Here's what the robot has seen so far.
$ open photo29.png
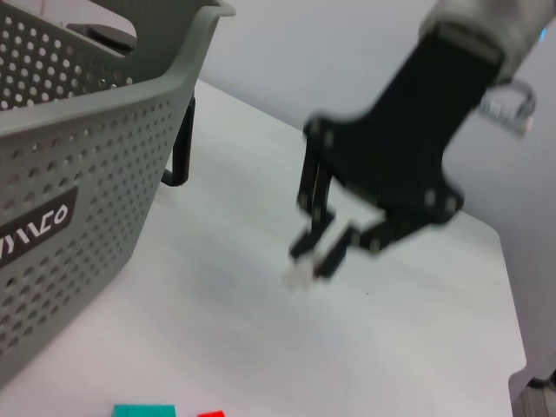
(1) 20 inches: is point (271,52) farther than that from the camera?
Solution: Yes
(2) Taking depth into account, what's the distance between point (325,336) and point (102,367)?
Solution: 6.8 inches
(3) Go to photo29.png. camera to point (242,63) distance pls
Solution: 35.0 inches
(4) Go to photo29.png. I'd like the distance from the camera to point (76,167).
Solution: 8.5 inches
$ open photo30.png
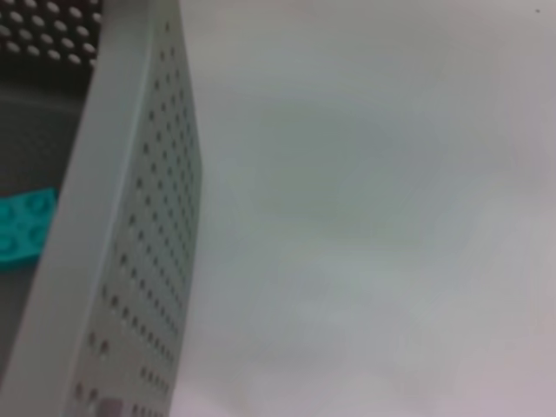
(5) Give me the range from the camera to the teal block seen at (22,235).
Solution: 9.0 inches
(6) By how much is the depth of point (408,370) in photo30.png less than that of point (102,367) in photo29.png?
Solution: 2.6 inches
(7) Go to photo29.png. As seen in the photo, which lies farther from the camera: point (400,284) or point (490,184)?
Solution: Point (490,184)
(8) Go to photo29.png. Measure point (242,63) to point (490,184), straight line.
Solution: 17.7 inches
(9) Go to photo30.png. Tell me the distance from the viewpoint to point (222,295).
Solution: 9.4 inches
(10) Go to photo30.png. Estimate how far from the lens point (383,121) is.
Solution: 11.0 inches
